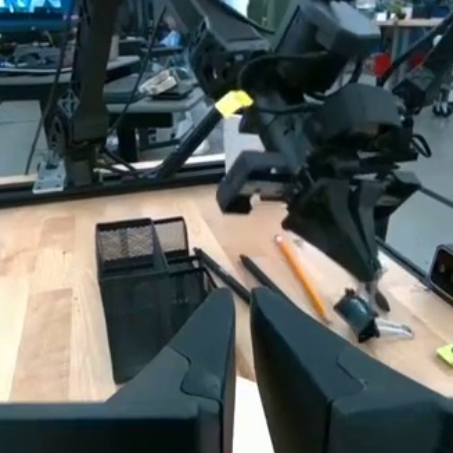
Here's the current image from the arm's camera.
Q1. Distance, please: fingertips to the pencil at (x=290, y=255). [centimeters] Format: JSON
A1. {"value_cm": 44.0}

